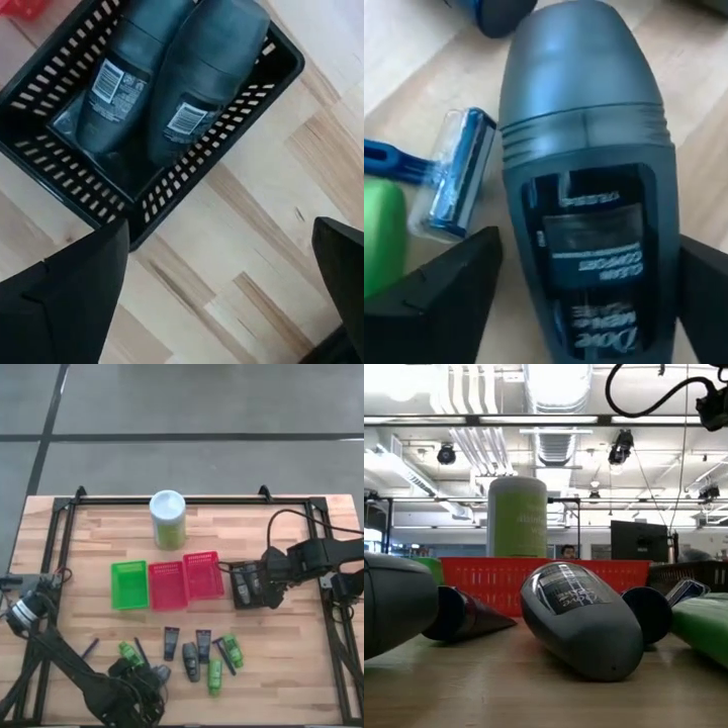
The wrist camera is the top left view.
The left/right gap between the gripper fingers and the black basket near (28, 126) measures 117mm left.
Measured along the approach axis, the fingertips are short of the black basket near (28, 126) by 110mm.
